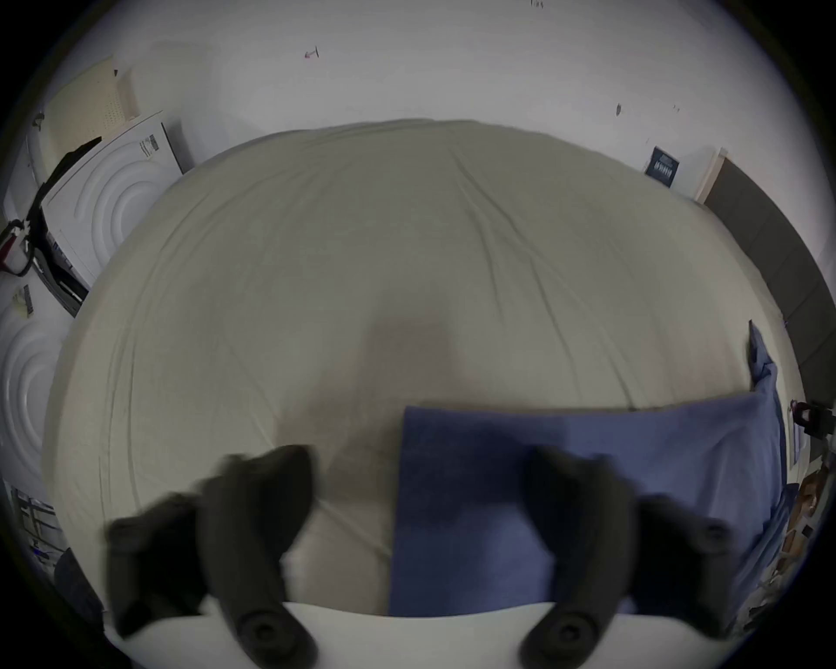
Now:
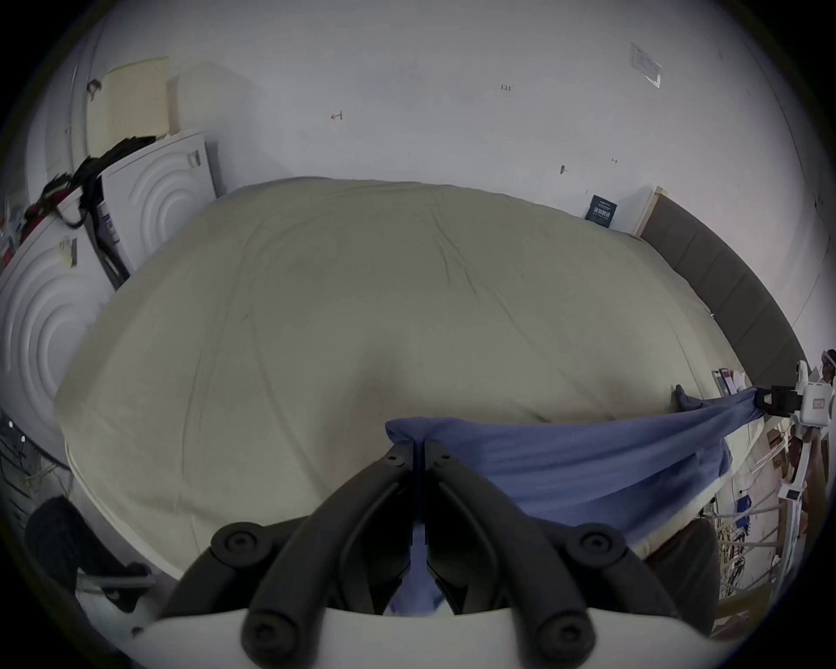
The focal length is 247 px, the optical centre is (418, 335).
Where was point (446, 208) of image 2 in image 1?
[469, 146]
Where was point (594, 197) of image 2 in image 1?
[655, 150]
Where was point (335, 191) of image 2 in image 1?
[302, 142]
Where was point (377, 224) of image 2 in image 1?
[341, 181]
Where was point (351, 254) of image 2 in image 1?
[273, 254]
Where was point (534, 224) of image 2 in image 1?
[603, 178]
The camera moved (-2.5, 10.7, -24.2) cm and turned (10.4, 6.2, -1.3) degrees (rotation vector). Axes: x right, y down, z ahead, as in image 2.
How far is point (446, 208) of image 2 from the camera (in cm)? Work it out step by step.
In image 1: (469, 146)
Lens distortion: too large to triangulate
Depth ~ 63.7 cm
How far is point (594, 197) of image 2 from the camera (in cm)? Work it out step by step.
In image 1: (655, 150)
Lens distortion: too large to triangulate
Depth ~ 90.0 cm
